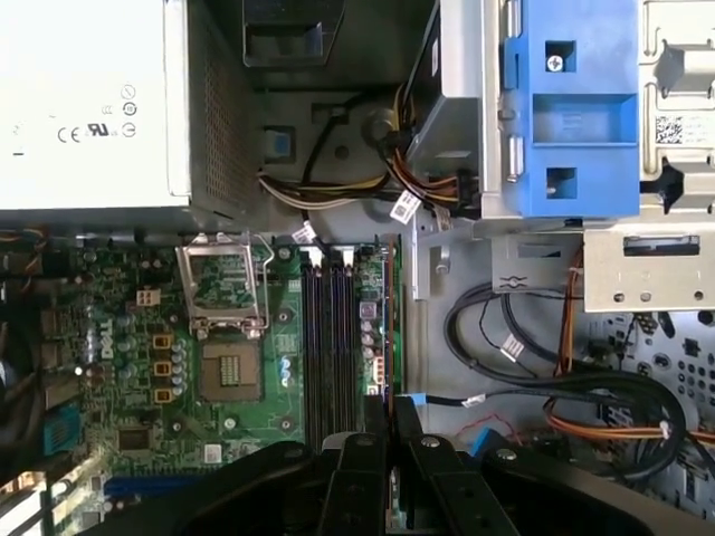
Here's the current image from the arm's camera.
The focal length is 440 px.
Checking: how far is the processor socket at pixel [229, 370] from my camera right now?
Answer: 301 millimetres
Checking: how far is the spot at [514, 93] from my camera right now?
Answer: 157 millimetres
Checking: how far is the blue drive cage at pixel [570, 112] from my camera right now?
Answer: 154 millimetres
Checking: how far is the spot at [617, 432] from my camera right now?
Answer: 251 millimetres
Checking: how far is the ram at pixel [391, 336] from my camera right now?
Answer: 297 millimetres
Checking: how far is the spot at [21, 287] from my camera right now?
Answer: 258 millimetres
